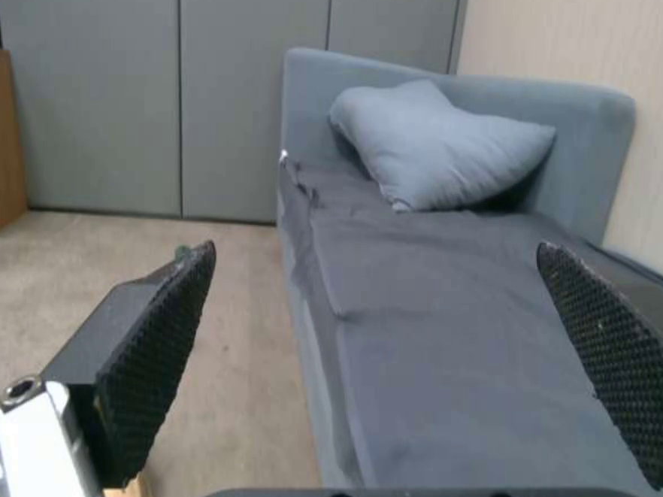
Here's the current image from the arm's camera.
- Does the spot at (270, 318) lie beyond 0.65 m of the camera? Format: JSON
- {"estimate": true}
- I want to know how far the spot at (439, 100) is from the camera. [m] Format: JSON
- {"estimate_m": 1.2}
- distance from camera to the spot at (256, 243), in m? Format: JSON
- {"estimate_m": 1.4}
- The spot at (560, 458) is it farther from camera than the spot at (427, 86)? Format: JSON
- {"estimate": false}
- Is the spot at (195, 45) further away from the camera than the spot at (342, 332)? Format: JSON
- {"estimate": true}
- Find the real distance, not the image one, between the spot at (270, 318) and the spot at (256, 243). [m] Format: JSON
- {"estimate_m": 0.5}
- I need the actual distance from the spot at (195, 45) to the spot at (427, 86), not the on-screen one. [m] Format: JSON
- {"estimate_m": 0.9}
